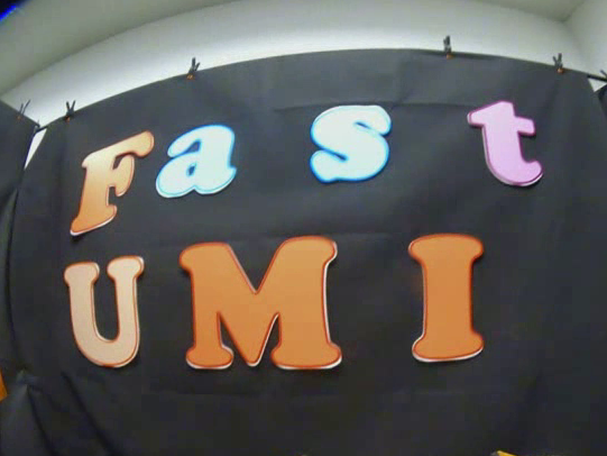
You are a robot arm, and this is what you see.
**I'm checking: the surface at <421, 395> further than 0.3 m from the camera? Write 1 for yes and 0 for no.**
1

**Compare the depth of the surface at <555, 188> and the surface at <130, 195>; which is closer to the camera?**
the surface at <555, 188>

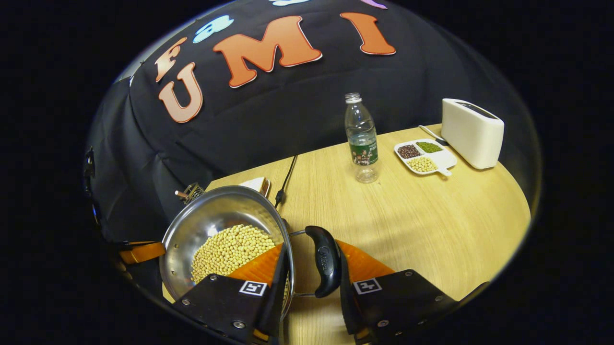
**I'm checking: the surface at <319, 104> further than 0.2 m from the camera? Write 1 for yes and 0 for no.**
1

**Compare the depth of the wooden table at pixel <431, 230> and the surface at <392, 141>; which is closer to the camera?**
the wooden table at pixel <431, 230>

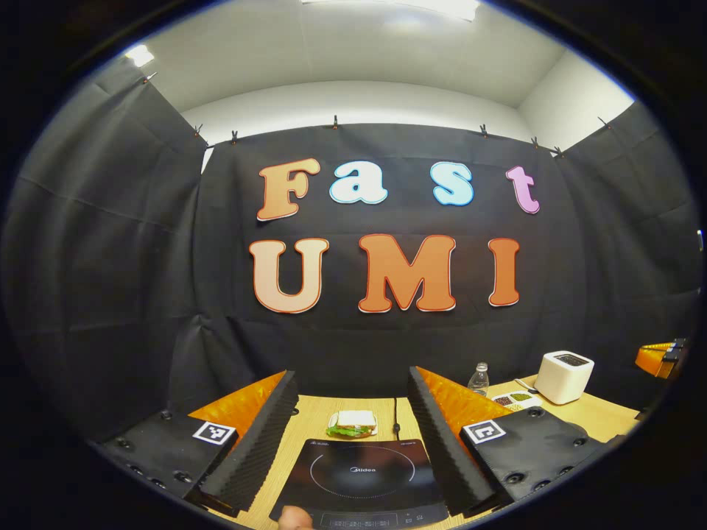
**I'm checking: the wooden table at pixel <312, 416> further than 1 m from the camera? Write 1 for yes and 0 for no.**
0

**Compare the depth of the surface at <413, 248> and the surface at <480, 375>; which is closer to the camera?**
the surface at <480, 375>

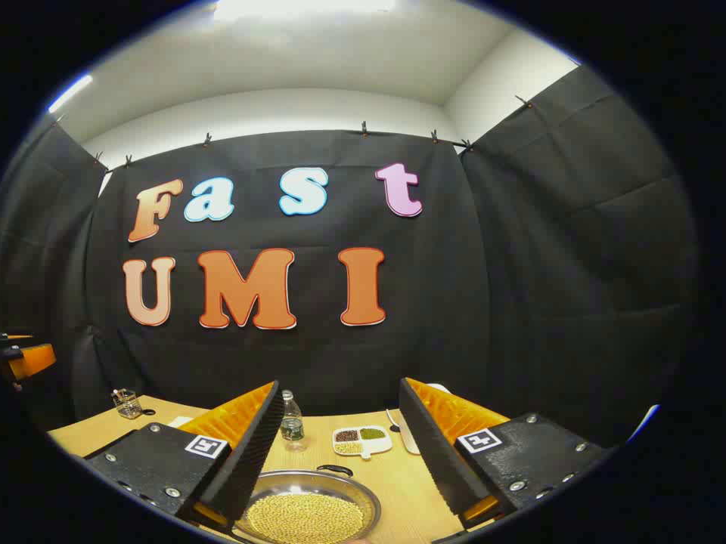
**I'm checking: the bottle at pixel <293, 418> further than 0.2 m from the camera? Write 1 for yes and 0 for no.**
1

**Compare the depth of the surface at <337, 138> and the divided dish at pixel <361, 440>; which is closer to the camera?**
the divided dish at pixel <361, 440>

